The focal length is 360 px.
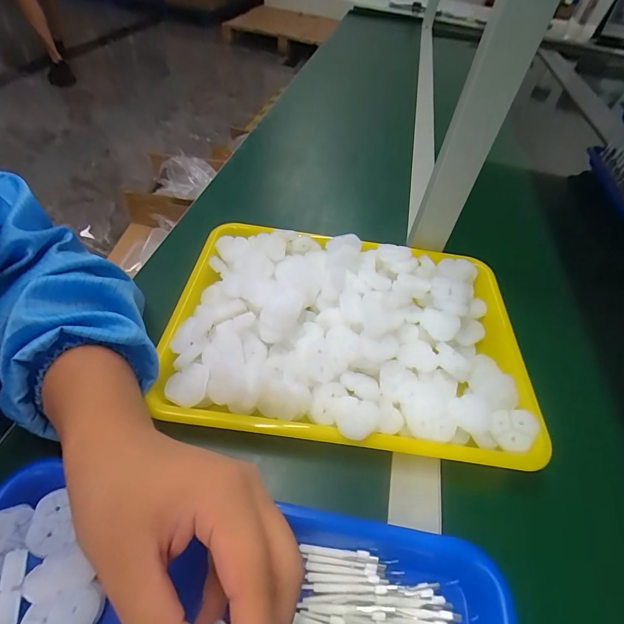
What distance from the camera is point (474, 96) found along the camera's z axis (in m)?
0.321

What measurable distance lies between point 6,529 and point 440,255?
17.85 inches

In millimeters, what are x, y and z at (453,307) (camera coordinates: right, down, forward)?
(139, -4, 357)

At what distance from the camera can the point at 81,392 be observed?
22.4cm

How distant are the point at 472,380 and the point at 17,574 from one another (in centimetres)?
35.3

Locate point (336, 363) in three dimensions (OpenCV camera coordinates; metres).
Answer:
(0.021, 0.044, 0.308)

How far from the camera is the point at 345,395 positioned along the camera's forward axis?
0.988 ft

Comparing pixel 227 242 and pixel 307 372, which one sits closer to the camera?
pixel 307 372

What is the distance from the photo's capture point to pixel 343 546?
24.3cm

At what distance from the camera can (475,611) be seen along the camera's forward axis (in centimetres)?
22.9

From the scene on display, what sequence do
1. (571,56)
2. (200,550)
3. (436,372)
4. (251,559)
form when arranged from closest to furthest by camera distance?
(251,559), (200,550), (436,372), (571,56)

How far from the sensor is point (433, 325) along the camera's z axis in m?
0.370

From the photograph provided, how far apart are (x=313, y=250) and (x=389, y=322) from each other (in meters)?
0.130

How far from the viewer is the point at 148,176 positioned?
1.405m

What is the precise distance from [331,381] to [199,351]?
0.115m

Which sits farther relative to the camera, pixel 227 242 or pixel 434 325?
pixel 227 242

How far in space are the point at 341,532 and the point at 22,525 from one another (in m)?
0.204

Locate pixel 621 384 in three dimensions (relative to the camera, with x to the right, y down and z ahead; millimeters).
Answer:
(724, 171, 849)

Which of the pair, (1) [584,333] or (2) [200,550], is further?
(1) [584,333]

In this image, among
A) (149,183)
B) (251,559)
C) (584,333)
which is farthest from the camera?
(149,183)

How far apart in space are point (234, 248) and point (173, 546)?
29.8cm

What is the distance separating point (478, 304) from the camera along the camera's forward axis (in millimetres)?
404

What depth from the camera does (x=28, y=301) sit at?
246mm
